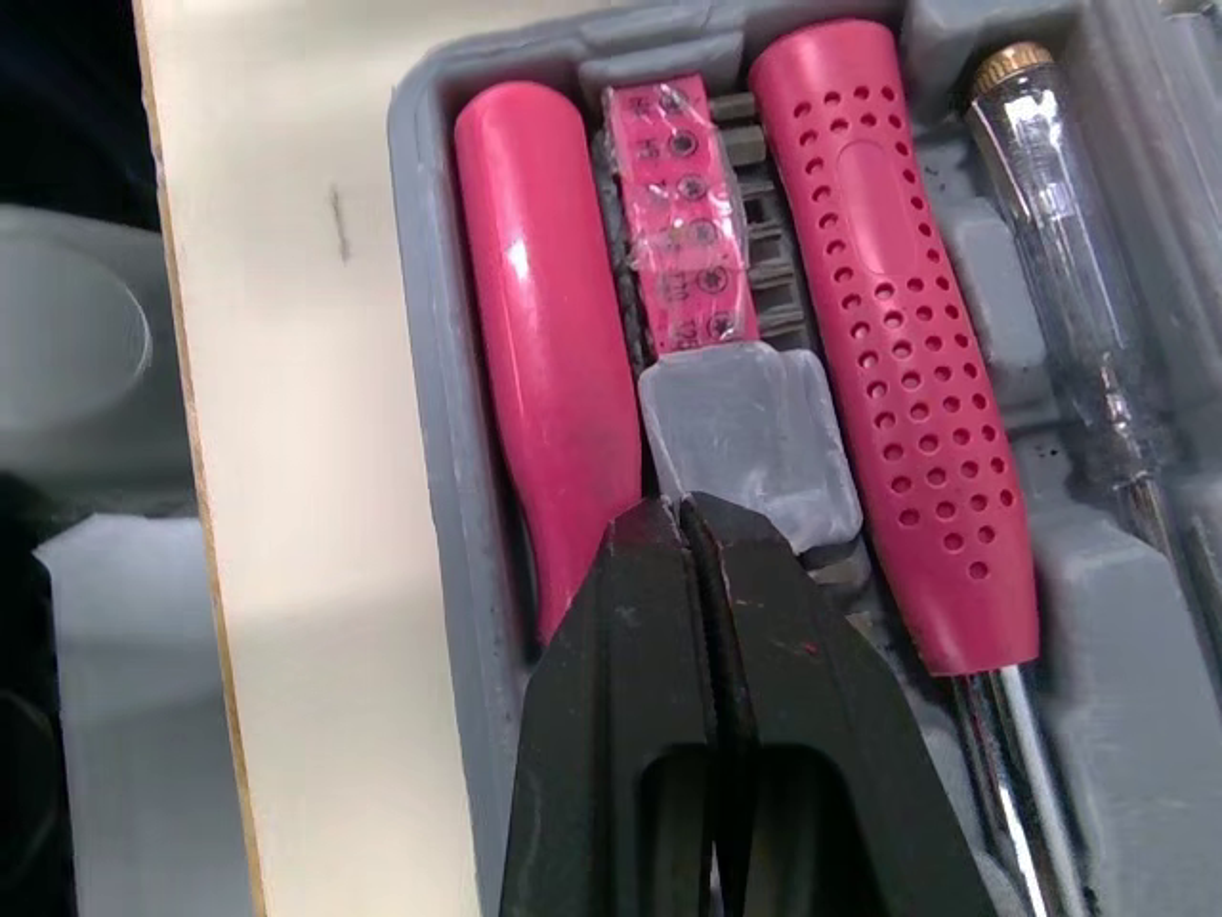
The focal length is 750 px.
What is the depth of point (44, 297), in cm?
20.2
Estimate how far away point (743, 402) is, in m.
0.105
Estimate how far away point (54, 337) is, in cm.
20.0
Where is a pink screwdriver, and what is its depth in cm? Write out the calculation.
Location: (913, 392)
Edge pixels: (861, 495), (1010, 454)
Size in the image = sqrt((1010 - 861)^2 + (495 - 454)^2) = 155 px
Actual size: about 2.1 cm
Depth = focal length * actual size / size in the image = 750 * 2.1 / 155 = 10.2 cm
